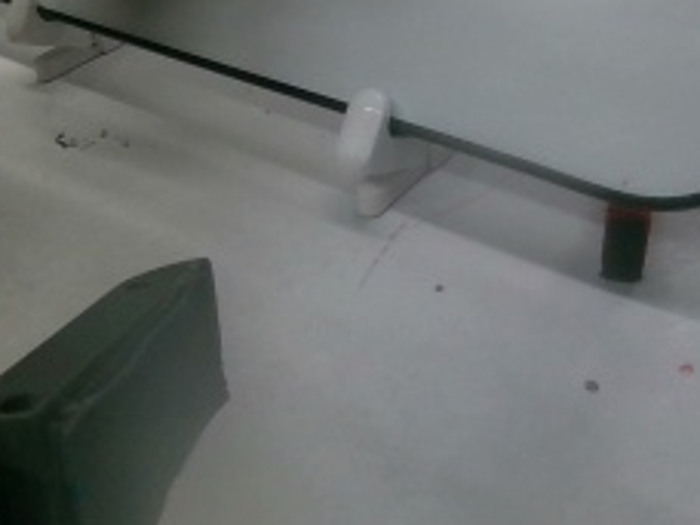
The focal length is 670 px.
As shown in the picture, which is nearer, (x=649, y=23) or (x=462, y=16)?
(x=649, y=23)

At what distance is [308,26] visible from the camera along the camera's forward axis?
194 millimetres

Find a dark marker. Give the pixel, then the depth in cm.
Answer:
[624,241], 15.4 cm

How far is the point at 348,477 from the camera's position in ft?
0.465

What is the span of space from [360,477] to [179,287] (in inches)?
2.94

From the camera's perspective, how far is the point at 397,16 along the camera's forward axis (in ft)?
0.579

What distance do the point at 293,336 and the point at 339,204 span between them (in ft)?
0.162

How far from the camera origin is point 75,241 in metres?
0.212

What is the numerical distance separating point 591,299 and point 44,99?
22.3cm

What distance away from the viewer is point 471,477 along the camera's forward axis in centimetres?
13.6

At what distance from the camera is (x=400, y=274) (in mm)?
178

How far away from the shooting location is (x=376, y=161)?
0.182m

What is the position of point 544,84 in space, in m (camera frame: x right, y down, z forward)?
(0.047, -0.043, 0.154)

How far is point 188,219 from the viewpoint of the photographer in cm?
21.0

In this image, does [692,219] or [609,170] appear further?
[692,219]

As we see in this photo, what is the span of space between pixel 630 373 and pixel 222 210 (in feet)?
0.418

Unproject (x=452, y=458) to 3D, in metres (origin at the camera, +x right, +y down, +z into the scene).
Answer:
(0.022, 0.041, 0.140)

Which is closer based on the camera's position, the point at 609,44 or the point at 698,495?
the point at 698,495
